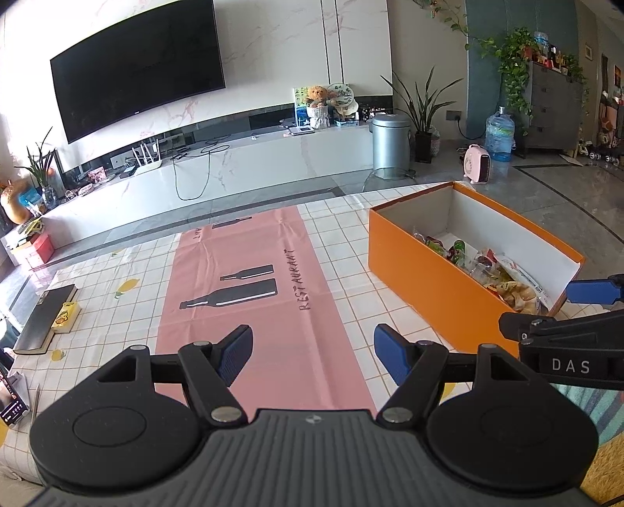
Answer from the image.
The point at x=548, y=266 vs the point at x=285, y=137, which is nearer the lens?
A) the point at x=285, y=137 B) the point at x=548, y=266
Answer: B)
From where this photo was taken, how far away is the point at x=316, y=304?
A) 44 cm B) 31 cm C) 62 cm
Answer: A)
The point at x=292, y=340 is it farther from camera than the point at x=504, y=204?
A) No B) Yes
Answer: A)
